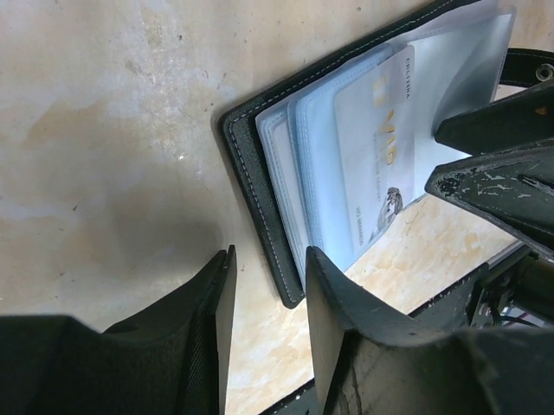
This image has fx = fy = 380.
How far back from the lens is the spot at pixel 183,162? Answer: Somewhere near 0.125m.
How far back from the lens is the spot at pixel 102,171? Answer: Somewhere near 0.109m.
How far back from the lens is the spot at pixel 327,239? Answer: Somewhere near 0.167m.
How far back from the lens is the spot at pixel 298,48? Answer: Somewhere near 0.136m.
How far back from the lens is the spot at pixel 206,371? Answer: Somewhere near 0.081m.
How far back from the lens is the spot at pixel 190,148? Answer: Somewhere near 0.124m.
